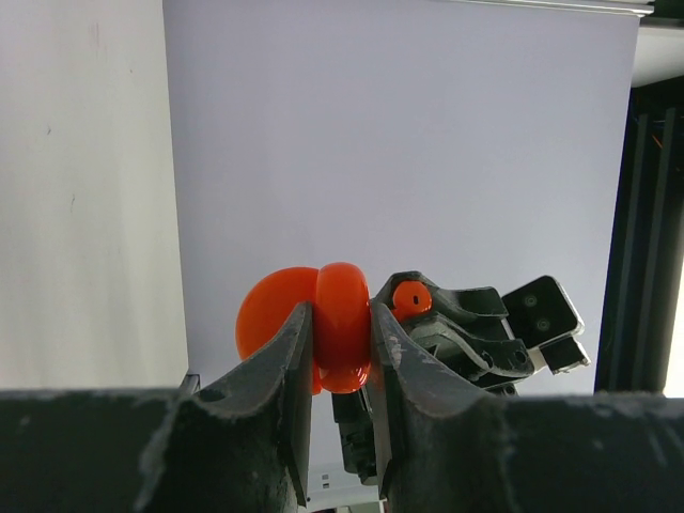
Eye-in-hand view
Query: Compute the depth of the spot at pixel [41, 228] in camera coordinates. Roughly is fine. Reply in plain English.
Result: Maybe 290 mm.
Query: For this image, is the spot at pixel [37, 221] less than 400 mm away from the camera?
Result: Yep.
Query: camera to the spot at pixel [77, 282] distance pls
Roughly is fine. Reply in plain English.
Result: 341 mm from the camera.
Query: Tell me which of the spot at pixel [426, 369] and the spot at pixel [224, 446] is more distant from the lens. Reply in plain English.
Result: The spot at pixel [426, 369] is deeper.
